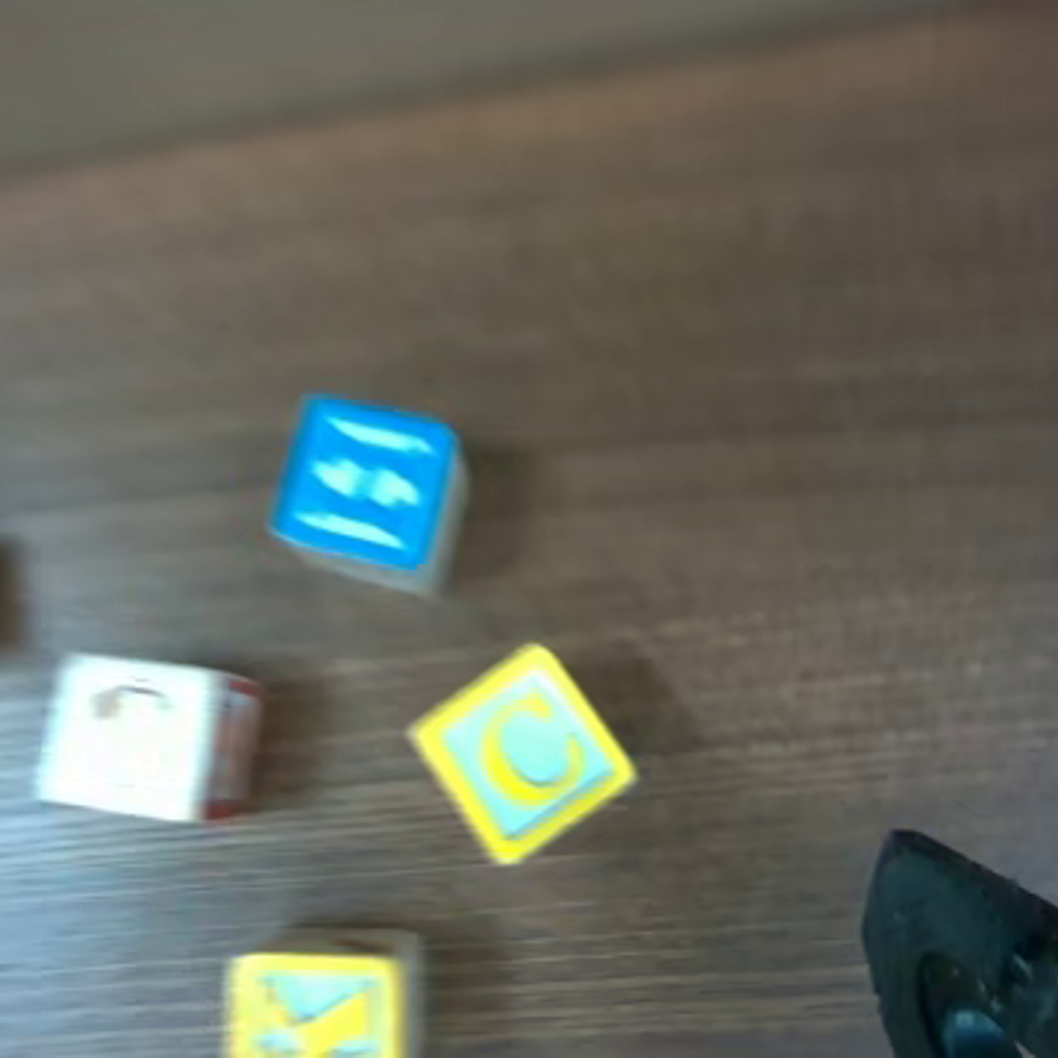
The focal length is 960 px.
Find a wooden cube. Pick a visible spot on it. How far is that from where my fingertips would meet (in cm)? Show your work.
Where the fingertips would meet: pixel (406, 876), depth ≈ 9.5 cm
Wooden cube: pixel (154, 730), depth ≈ 18.4 cm
Ahead = object depth - fingertip depth = 18.4 - 9.5 = 8.9 cm
Right of the fingertips ≈ -4.9 cm
Down from the fingertips ≈ 0.5 cm
Distance = √(ahead² + right² + down²) = √(8.9² + (-4.9)² + 0.5²) = 10.2 cm
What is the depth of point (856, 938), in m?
0.186
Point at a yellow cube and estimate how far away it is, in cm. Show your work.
Location: (518, 747)
Edge pixels: (474, 685), (571, 825)
Size in pixels = √((571 - 474)² + (825 - 685)²) = 170 px
Actual size ≈ 3.0 cm
Distance = focal length · actual size / size in pixels = 960 · 3.0 / 170 = 16.9 cm
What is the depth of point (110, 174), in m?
0.255
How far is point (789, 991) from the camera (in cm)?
18.5
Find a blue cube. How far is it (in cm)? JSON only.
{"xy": [374, 483], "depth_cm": 19.1}
